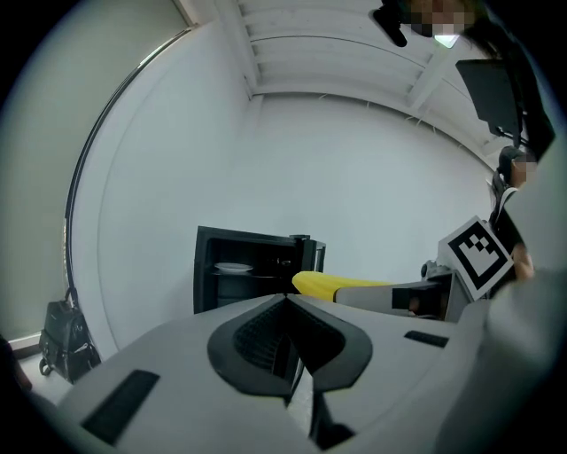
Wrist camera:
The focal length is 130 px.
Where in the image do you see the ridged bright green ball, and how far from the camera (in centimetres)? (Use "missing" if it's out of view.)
missing
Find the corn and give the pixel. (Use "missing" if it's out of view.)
missing
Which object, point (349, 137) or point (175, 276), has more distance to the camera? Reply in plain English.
Point (349, 137) is the farther one.
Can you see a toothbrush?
no
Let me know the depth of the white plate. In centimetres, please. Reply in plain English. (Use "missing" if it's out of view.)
57.8 centimetres.
